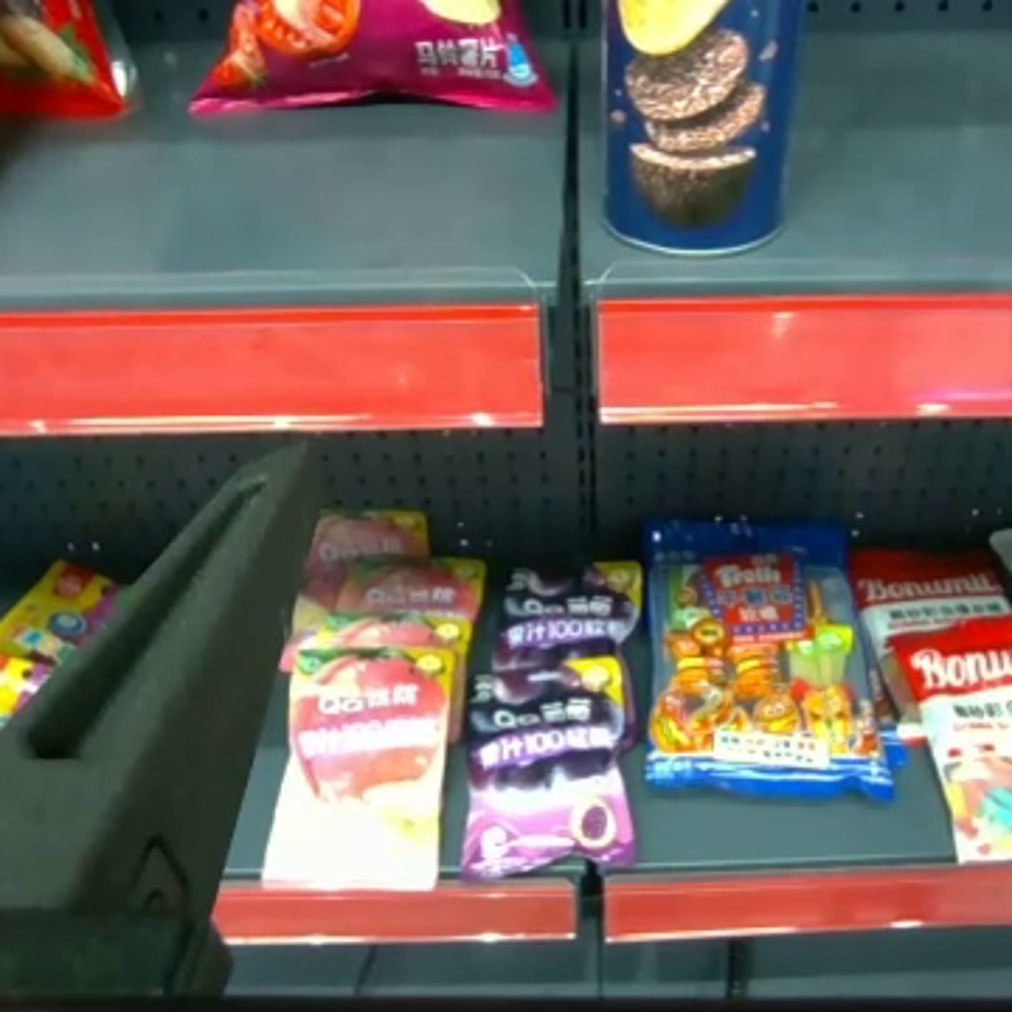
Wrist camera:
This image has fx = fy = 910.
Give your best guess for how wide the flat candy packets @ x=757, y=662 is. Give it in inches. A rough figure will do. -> 6 in, roughly.
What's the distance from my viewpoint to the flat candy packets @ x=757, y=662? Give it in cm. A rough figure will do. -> About 66 cm.
